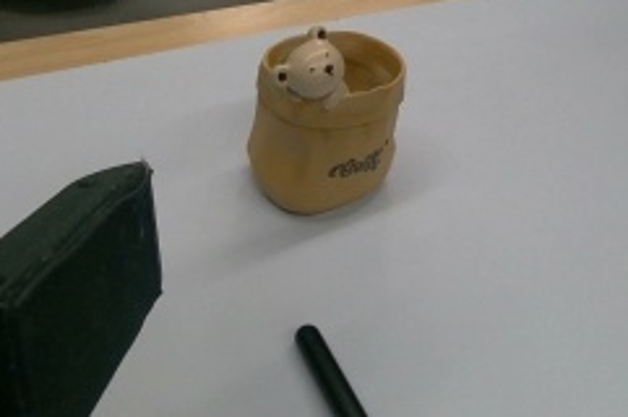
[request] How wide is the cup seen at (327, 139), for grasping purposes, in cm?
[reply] Around 7.5 cm.
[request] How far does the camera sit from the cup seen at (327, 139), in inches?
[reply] Around 11.3 in.
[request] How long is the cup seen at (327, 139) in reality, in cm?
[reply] Around 10.5 cm.
